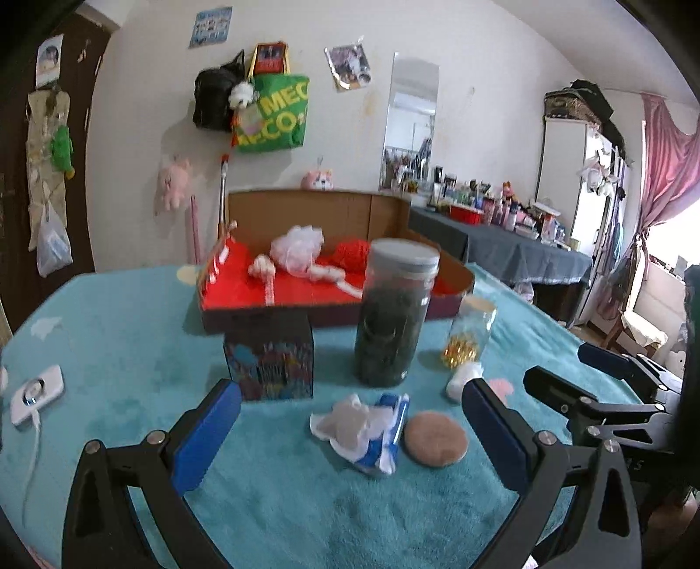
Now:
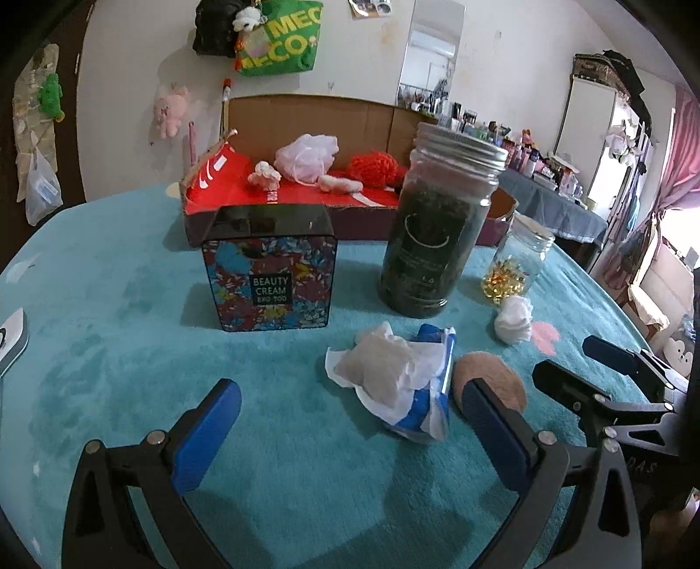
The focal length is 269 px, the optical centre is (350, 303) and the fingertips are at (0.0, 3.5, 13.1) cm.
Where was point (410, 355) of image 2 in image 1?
[367, 416]
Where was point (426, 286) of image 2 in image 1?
[386, 366]
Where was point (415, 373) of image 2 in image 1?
[371, 428]
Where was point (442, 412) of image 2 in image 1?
[390, 455]
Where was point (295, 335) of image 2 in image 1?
[290, 404]
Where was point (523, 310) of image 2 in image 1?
[472, 374]
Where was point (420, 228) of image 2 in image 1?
[377, 324]
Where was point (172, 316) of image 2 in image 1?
[197, 389]
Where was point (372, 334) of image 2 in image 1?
[344, 402]
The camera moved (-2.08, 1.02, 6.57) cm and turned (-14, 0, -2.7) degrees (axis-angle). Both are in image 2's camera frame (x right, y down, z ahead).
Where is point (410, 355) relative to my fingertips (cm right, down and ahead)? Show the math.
Match in image 1: (367, 416)
Lens distortion: small
Without the rotation = (367, 416) rotated by (14, 0, 2.7) degrees = (362, 345)
Disparity in x = 362 − 410 = -48 px
Pixels from centre = 362 − 350 = 12 px
Depth = (focal length × move right − pixels from centre × move ahead) ÷ disparity = (269 × (-2.08) − 12 × 6.57) ÷ (-48) = (-559.52 − 78.84) ÷ (-48) = -638.36 ÷ (-48) = 13.3 cm
Right of the camera = (x − centre x) × depth ÷ focal length = (410 − 350) × 13.3 ÷ 269 = 3.0 cm
Down from the camera = (y − centre y) × depth ÷ focal length = (355 − 303) × 13.3 ÷ 269 = 2.6 cm
Offset = (right, down, depth) − fingertips = (3.0, 2.6, 13.3) − (0.0, 3.5, 13.1) = (3.0, -0.9, 0.2) cm
Between the fingers? maybe
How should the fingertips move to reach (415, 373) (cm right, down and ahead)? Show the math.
Match in image 1: (371, 428)
Lens distortion: small
Without the rotation = (371, 428) rotated by (14, 0, 2.7) degrees = (365, 356)
Disparity in x = 365 − 415 = -50 px
Pixels from centre = 365 − 350 = 15 px
Depth = (focal length × move right − pixels from centre × move ahead) ÷ disparity = (269 × (-2.08) − 15 × 6.57) ÷ (-50) = (-559.52 − 98.55) ÷ (-50) = -658.07 ÷ (-50) = 13.2 cm
Right of the camera ≈ 3.3 cm
Down from the camera ≈ 3.6 cm
Offset = (right, down, depth) − fingertips = (3.3, 3.6, 13.2) − (0.0, 3.5, 13.1) = (3.3, 0.1, 0.1) cm
Between the fingers? maybe
